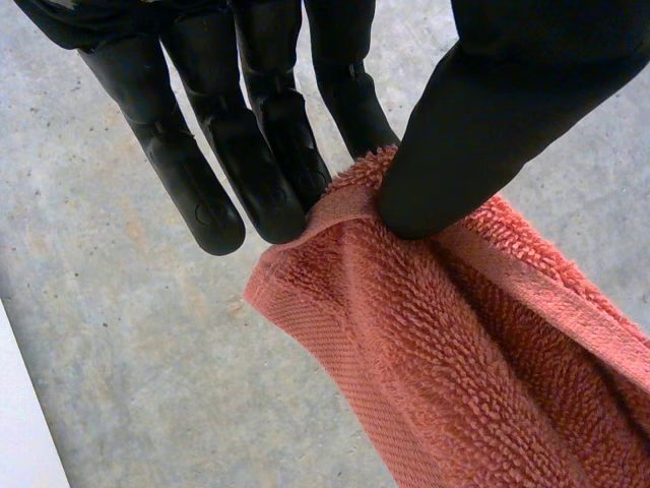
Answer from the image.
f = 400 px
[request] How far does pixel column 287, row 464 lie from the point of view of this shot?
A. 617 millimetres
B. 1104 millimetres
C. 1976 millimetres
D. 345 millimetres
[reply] A. 617 millimetres
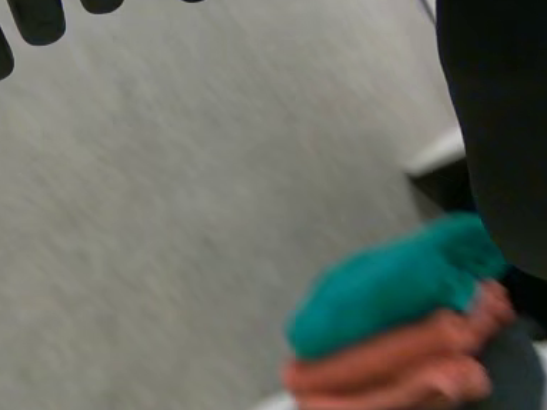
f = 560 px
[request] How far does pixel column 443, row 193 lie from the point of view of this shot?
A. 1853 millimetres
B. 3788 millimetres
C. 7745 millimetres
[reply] A. 1853 millimetres
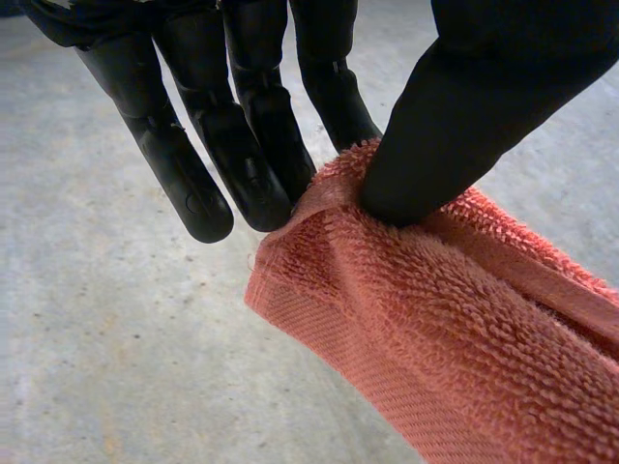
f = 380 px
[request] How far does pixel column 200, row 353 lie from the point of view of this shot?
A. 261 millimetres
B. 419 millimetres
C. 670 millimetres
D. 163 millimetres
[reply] C. 670 millimetres
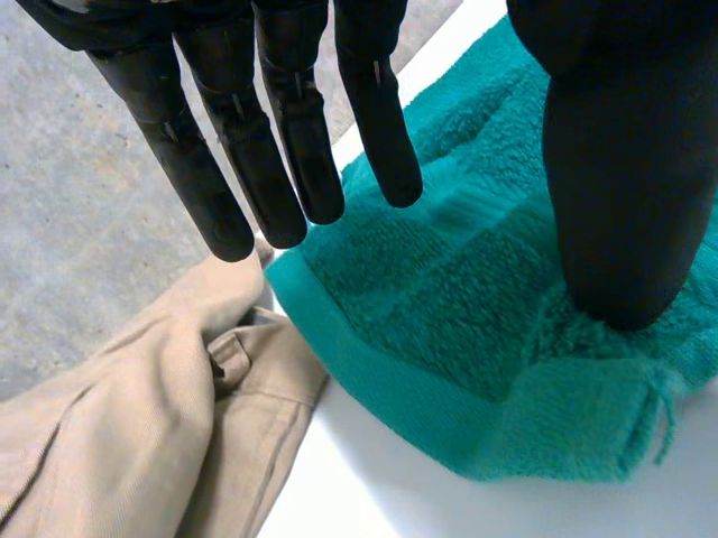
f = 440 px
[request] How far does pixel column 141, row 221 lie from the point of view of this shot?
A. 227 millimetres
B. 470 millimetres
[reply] B. 470 millimetres
